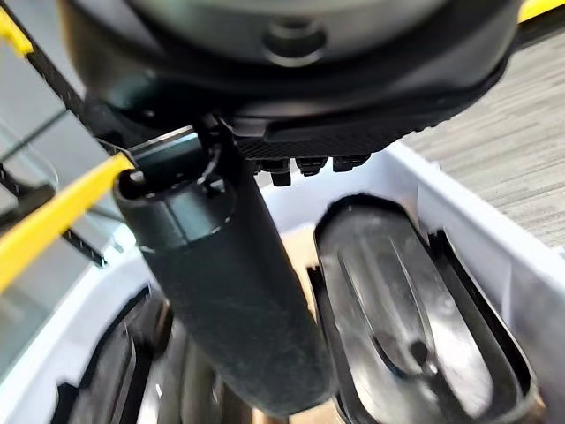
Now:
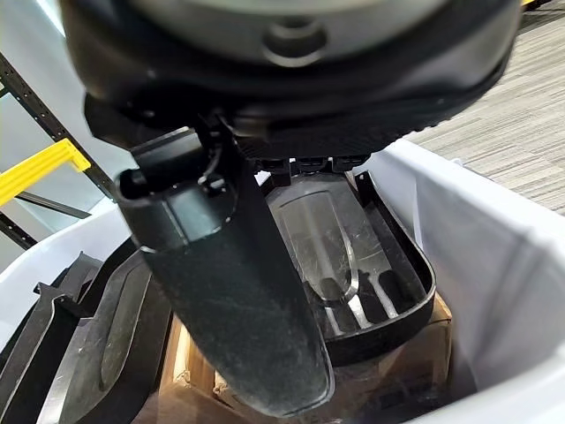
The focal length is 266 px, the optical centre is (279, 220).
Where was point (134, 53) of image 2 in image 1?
on the gripper
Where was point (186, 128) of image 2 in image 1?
on the gripper
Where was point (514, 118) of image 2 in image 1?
out of view
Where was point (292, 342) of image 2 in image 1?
on the gripper
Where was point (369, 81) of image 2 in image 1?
on the gripper
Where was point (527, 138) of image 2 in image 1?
out of view
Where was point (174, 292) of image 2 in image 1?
on the gripper
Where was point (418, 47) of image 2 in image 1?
on the gripper
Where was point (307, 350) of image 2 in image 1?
on the gripper
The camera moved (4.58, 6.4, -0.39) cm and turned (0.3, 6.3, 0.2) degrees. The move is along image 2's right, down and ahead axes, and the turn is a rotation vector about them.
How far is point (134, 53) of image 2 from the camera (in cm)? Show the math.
Match in image 1: it moves with the camera, so can't triangulate
Estimated depth ≈ 4.7 cm
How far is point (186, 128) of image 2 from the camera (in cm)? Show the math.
Match in image 1: it moves with the camera, so can't triangulate
Estimated depth ≈ 5.9 cm
